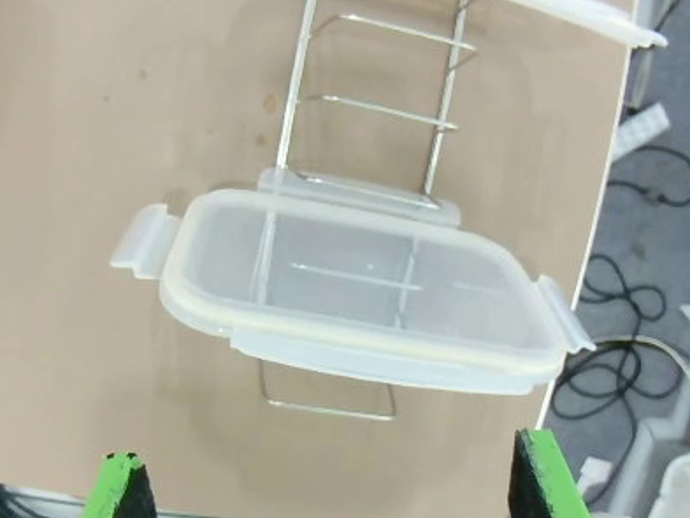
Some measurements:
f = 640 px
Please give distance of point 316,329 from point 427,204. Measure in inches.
6.6 inches
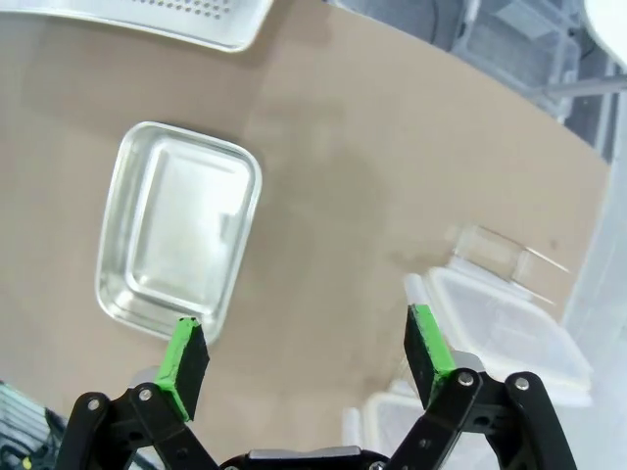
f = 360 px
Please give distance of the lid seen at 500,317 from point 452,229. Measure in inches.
4.3 inches
